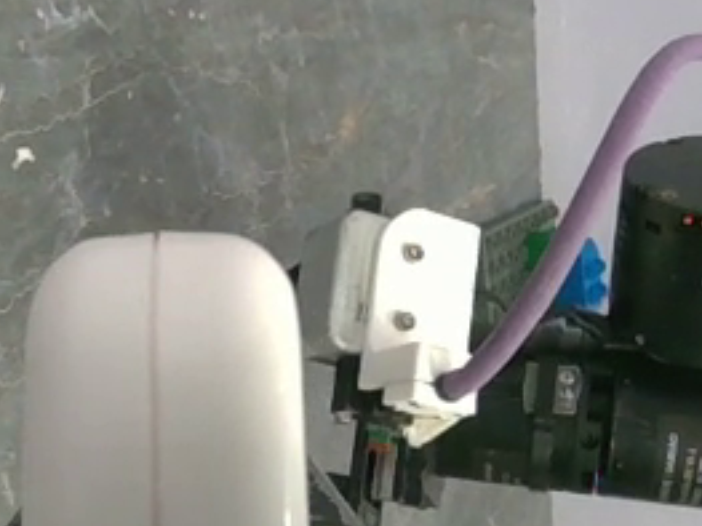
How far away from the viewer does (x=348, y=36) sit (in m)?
0.594

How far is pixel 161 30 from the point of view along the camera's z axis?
1.512ft

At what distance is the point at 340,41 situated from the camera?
586 millimetres

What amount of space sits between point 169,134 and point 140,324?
0.395 meters

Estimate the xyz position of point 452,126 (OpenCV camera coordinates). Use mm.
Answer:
(57, -80, 700)

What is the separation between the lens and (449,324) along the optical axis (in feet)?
1.082

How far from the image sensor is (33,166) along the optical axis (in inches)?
15.56

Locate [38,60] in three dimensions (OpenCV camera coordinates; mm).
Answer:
(-111, -72, 399)

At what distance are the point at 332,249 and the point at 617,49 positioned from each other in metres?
0.559

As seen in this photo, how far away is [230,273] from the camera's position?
8.3cm

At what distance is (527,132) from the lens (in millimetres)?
805

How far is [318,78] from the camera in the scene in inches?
22.35

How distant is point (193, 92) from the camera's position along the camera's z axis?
479 mm

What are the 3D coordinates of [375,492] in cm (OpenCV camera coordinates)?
(0.6, 7.3, 36.6)

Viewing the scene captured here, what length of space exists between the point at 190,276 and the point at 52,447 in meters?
0.016
